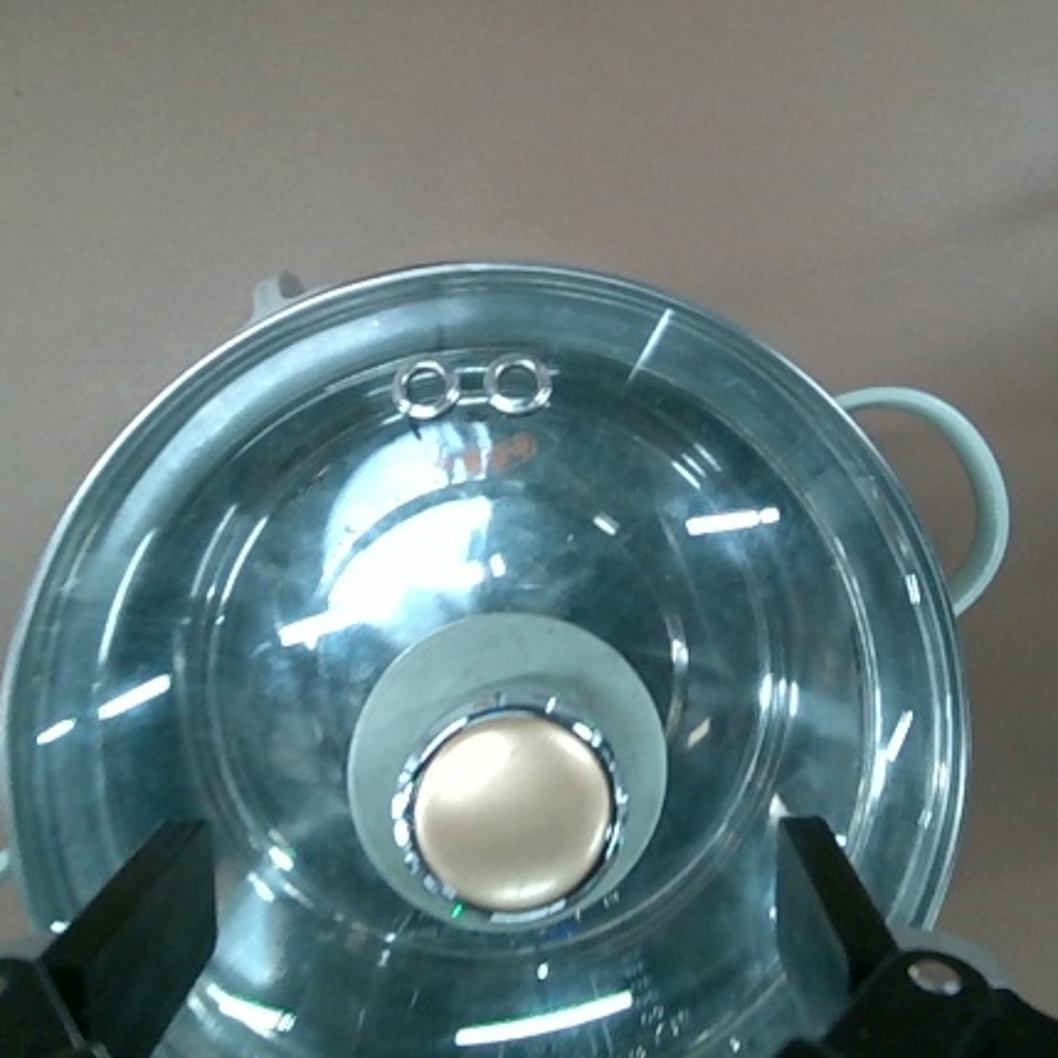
Prompt: For my lab report, what is the width of the round metal knob @ <514, 812>? Use metres.
Response: The real width of the round metal knob @ <514, 812> is roughly 0.037 meters.

